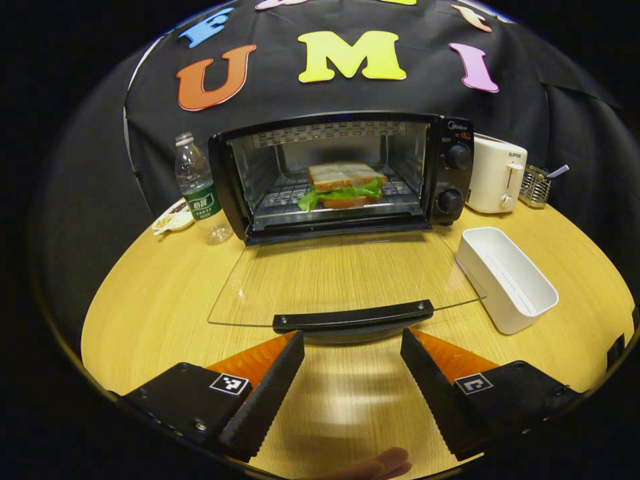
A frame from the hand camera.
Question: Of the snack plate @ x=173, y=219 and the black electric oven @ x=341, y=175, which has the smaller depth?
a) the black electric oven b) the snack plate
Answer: a

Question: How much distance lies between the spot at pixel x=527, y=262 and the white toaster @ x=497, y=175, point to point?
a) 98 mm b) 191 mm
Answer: b

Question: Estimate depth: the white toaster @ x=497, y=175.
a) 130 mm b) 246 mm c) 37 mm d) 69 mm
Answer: b

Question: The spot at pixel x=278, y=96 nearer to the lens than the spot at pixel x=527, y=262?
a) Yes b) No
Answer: b

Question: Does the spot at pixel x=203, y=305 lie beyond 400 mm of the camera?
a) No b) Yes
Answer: a

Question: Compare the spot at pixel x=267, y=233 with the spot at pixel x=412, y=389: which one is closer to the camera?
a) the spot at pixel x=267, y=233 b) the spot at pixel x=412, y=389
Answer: b

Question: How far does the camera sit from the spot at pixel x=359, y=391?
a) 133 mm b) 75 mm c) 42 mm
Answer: a

